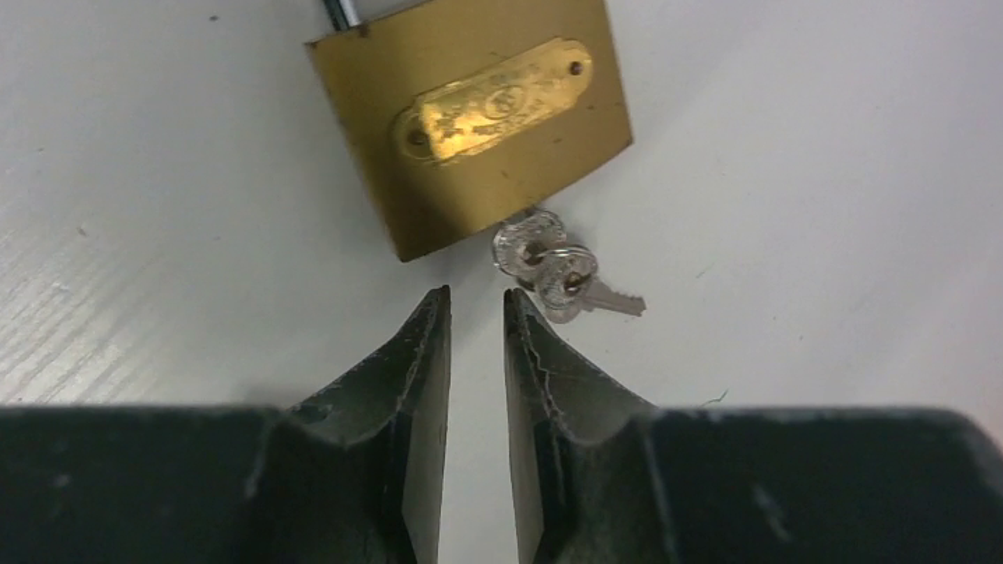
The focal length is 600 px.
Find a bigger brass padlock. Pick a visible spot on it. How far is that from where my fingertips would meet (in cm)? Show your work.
Where the fingertips would meet: at (476, 299), depth: about 15.0 cm
Bigger brass padlock: at (470, 81), depth: about 12.4 cm
Forward = object depth - fingertip depth = 12.4 - 15.0 = -2.6 cm
Right of the fingertips: about -0.1 cm
Down from the fingertips: about -4.7 cm
Distance = sqrt(forward^2 + right^2 + down^2) = sqrt((-2.6)^2 + (-0.1)^2 + (-4.7)^2) = 5.4 cm
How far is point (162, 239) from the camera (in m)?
0.12
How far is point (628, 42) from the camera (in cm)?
15.9
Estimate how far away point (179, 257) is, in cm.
12.7
